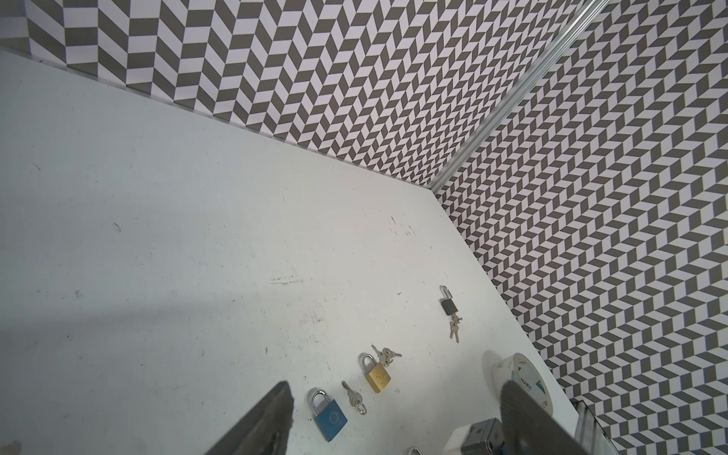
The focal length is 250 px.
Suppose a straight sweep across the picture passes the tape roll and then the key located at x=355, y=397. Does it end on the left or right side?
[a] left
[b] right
[a]
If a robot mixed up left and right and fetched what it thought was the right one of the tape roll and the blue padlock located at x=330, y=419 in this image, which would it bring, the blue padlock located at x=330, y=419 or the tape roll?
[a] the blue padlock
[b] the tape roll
[a]
